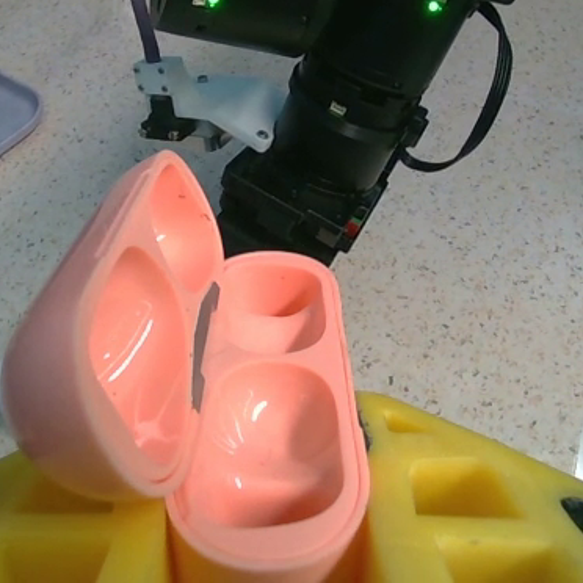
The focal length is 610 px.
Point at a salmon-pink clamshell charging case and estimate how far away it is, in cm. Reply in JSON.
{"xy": [143, 391], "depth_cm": 6.5}
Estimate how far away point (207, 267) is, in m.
0.094
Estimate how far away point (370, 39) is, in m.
0.240
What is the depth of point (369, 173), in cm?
28.0
